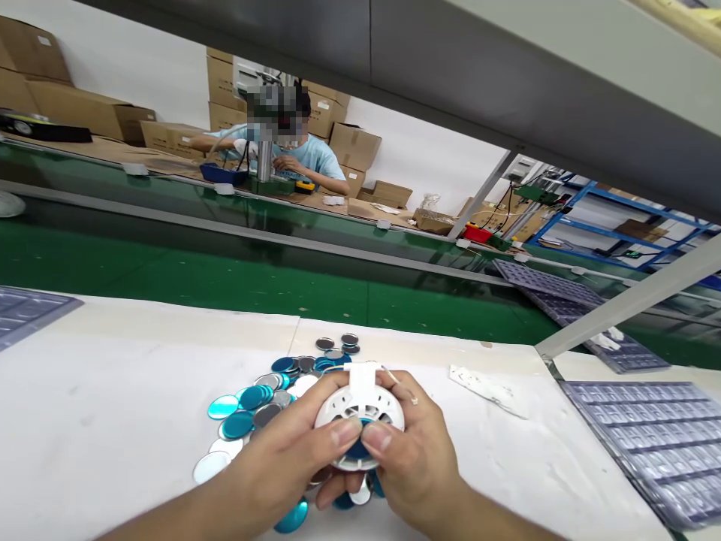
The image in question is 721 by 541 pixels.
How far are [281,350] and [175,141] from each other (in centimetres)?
274.7

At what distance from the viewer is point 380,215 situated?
1016 millimetres

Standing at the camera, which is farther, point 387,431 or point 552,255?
point 552,255

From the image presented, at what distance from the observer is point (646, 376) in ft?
1.456

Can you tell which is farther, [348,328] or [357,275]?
[357,275]

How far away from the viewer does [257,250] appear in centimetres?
115.2

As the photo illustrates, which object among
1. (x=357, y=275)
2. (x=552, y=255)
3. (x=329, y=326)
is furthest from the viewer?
(x=552, y=255)

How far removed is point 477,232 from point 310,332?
0.957 metres

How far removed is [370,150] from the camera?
2129mm

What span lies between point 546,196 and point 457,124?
52.4 cm

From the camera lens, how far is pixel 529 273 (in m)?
0.799

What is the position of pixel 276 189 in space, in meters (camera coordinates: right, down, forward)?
(-0.318, -0.414, 0.956)

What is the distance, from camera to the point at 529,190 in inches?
36.63

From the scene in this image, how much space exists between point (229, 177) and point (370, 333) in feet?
2.957

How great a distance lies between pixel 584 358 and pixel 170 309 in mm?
792

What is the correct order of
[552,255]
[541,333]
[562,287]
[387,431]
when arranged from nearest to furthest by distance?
[387,431], [541,333], [562,287], [552,255]

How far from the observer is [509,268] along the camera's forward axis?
771mm

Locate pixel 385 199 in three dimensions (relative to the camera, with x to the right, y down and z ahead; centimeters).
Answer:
(28.5, -105.0, 261.4)

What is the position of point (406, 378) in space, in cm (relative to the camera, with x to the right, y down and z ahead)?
(4.0, 12.3, 20.0)

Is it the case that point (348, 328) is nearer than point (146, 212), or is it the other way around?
point (348, 328)

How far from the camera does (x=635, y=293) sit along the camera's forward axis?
1.033 ft

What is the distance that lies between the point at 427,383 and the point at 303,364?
0.181 meters

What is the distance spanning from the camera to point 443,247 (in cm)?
102.6
